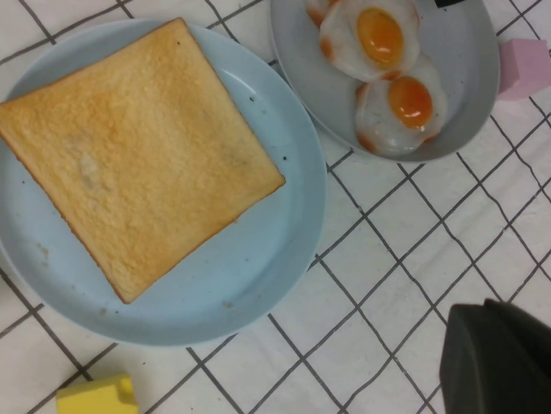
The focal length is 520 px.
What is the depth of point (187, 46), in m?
0.297
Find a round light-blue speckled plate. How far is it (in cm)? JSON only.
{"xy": [224, 286], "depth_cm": 30.6}
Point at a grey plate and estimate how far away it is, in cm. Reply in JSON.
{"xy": [459, 45], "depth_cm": 41.4}
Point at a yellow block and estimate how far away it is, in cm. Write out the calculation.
Pixel: (102, 395)
Endpoints: (57, 393), (133, 393)
Size in the image = 133 - 57 = 76 px
True size ~ 3.4 cm
Distance = focal length * true size / size in the image = 520 * 3.4 / 76 = 23.3 cm
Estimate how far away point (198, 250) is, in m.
0.303
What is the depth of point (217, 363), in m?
0.295
